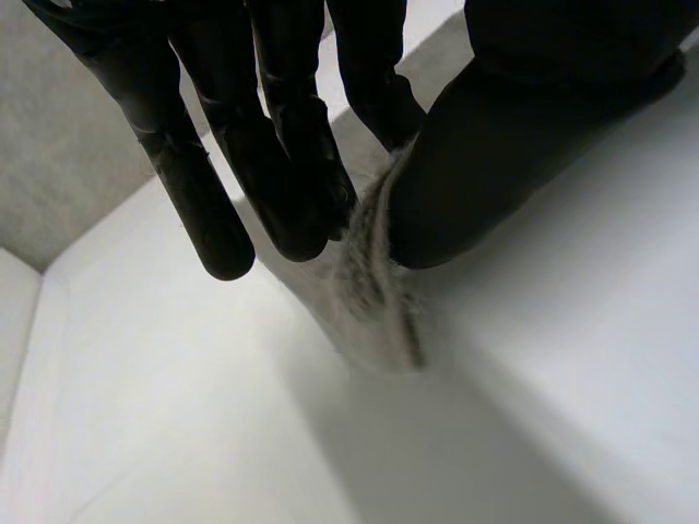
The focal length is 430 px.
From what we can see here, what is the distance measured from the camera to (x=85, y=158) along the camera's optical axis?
653mm

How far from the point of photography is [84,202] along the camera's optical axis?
67.7 centimetres

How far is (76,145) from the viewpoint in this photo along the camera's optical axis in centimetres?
64.0

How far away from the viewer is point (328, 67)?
639mm

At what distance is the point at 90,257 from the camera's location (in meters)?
0.617

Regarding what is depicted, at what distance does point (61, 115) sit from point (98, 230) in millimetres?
174

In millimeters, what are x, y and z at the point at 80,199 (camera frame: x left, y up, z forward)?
(428, 105, 673)

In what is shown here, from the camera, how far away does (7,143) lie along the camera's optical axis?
1.975 feet

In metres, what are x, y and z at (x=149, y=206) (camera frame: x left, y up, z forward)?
(0.300, 0.088, 0.637)

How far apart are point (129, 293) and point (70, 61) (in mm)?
360

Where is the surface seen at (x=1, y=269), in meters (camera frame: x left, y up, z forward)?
(0.494, -0.005, 0.602)

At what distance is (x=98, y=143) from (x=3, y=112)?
0.379 feet

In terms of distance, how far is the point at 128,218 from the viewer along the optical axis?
0.647m

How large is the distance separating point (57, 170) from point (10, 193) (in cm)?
7.2

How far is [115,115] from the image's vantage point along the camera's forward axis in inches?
25.42

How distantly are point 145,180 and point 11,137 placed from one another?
0.180 m

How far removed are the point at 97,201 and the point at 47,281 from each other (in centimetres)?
14.4

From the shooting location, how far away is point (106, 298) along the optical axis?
511 mm
